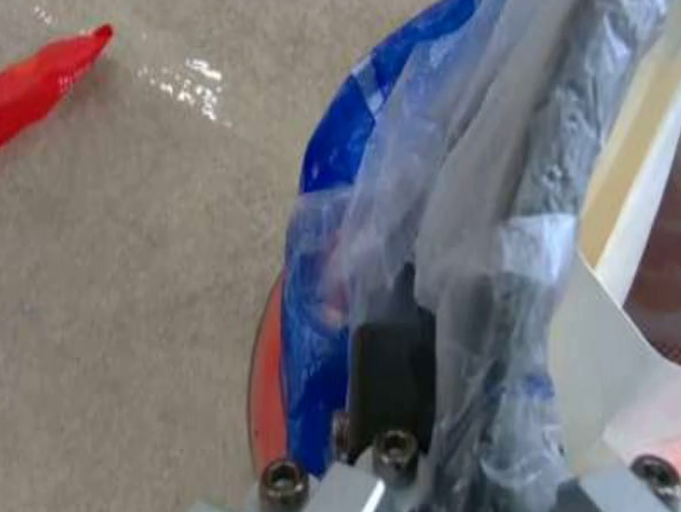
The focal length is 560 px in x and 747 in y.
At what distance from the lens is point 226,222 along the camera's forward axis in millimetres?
458

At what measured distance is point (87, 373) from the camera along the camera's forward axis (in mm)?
390

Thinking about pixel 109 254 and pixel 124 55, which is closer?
pixel 109 254

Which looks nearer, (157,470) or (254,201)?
(157,470)

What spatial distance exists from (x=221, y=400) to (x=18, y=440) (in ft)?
0.420

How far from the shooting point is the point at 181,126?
472 millimetres

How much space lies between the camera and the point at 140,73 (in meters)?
0.476

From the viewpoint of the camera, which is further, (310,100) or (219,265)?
(310,100)

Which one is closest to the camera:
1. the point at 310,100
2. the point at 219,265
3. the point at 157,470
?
the point at 157,470

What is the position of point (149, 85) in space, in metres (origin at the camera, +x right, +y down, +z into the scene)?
(-0.154, -0.103, 0.474)

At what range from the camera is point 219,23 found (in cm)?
51.7

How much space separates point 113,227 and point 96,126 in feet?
0.213

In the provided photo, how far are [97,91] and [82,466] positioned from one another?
8.60 inches

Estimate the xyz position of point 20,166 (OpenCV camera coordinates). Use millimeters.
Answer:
(-229, -47, 420)

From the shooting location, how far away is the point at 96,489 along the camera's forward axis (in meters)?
0.369

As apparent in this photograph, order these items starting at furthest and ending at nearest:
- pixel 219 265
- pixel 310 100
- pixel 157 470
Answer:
1. pixel 310 100
2. pixel 219 265
3. pixel 157 470

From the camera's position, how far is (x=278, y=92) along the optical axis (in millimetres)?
514

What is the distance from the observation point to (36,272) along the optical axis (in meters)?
0.401

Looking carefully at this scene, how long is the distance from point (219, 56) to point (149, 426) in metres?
0.247

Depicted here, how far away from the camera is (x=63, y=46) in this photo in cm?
43.4

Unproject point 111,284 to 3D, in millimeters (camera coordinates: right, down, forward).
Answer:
(-164, 16, 414)

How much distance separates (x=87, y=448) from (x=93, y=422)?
0.044 ft

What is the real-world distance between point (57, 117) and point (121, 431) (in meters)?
0.187
